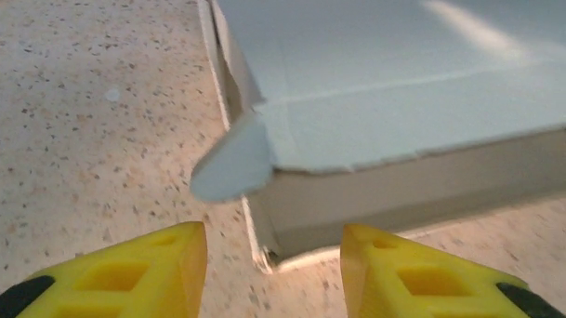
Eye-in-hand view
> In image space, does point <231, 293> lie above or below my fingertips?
Point <231, 293> appears below the fingertips in the image.
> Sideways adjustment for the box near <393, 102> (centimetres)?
Looks like 2.8 cm to the right.
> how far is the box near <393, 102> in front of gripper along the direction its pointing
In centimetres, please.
1.1 cm along the approach axis.
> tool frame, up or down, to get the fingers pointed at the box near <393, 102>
You'd move up.
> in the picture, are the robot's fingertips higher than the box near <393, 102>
No.
